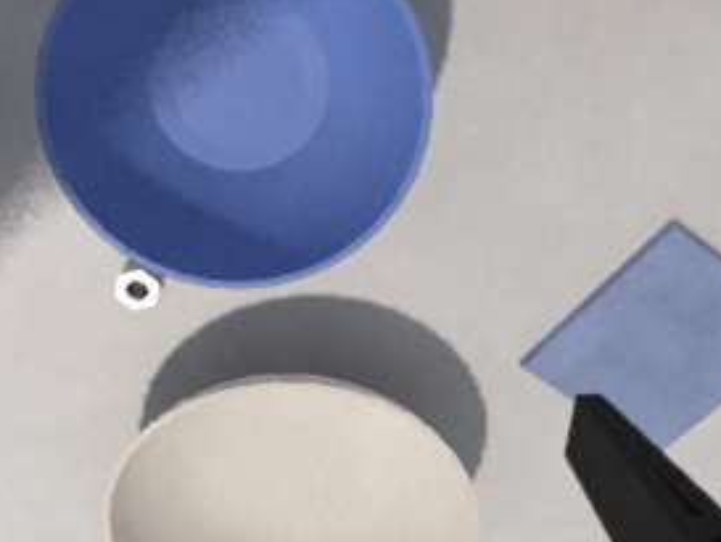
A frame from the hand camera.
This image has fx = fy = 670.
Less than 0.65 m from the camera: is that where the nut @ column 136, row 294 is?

Yes.

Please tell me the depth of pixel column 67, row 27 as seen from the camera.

Roughly 0.184 m.

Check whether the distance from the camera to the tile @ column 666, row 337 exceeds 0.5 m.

No.

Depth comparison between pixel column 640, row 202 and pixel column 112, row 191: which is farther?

Pixel column 640, row 202.

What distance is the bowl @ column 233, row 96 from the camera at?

Roughly 0.234 m.

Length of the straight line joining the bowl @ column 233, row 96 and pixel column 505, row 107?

Roughly 0.099 m.

